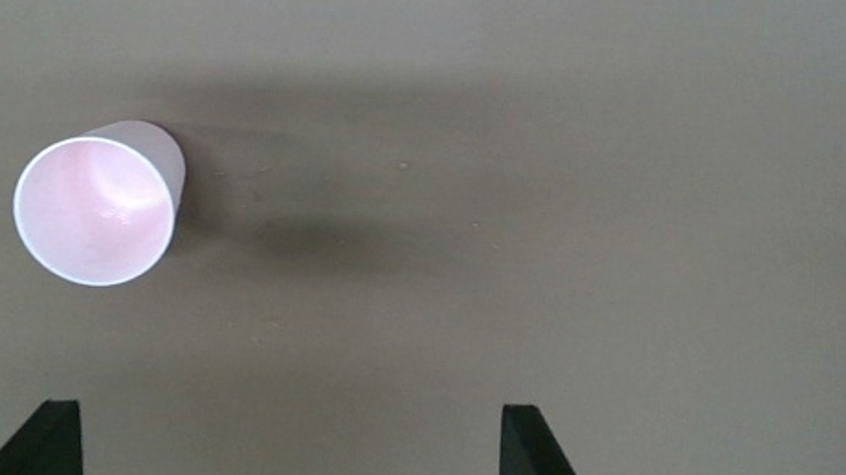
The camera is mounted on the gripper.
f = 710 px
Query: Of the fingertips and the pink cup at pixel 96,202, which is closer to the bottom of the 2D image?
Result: the fingertips
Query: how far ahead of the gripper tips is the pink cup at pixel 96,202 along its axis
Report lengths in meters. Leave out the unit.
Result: 0.244
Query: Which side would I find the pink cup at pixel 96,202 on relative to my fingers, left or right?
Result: left
